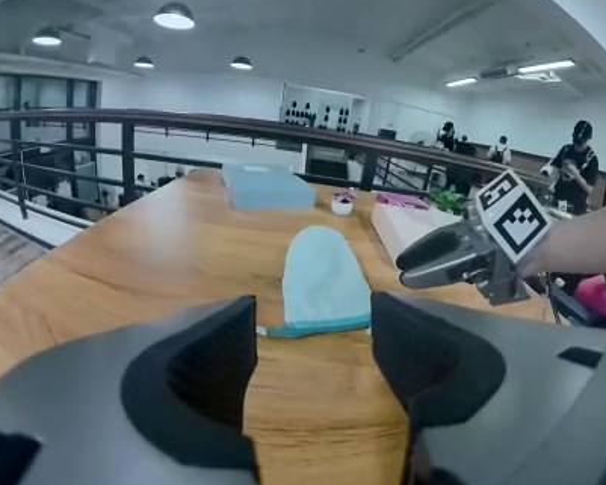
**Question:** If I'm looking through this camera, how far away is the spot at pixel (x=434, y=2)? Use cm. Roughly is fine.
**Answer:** Approximately 205cm.

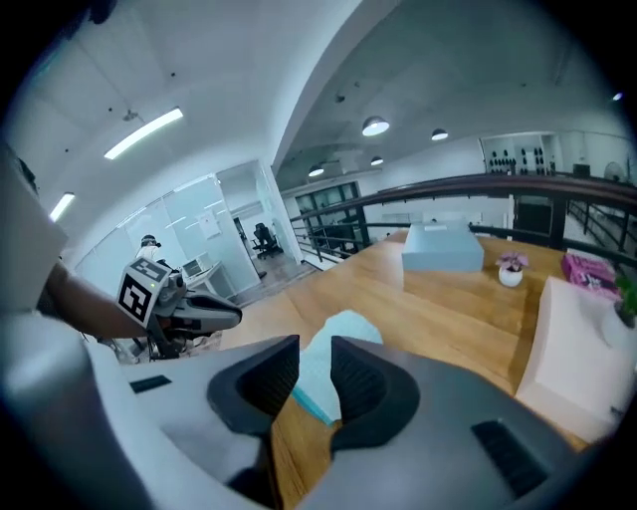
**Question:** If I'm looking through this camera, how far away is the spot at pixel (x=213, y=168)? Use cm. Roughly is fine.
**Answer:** Approximately 220cm.

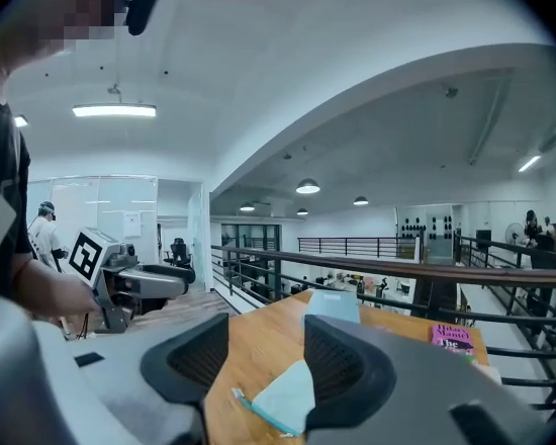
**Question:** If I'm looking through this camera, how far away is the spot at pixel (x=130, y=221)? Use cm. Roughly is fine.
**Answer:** Approximately 205cm.

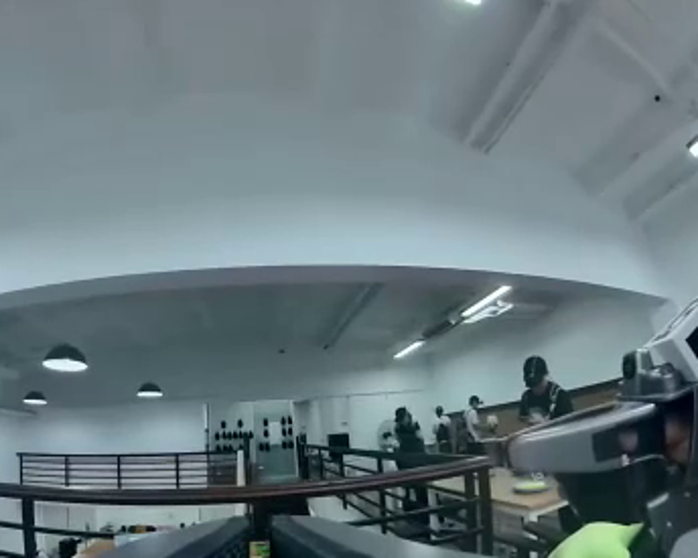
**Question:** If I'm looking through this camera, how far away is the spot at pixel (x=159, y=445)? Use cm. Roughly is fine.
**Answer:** Approximately 529cm.

